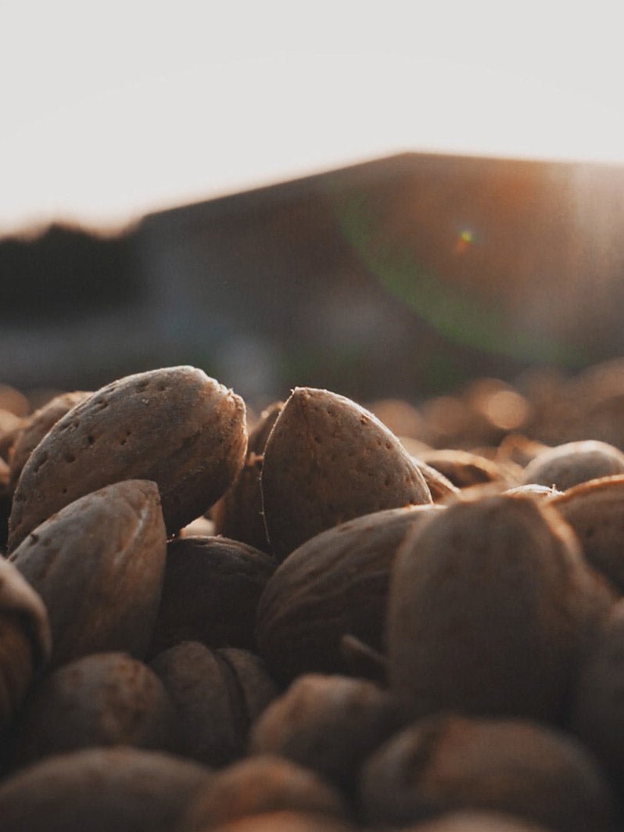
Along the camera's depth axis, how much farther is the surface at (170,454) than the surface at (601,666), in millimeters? 23
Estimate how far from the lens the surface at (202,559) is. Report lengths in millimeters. 174
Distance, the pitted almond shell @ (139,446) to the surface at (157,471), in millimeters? 4
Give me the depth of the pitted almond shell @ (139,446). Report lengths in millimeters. 174
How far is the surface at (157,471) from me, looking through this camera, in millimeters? 174
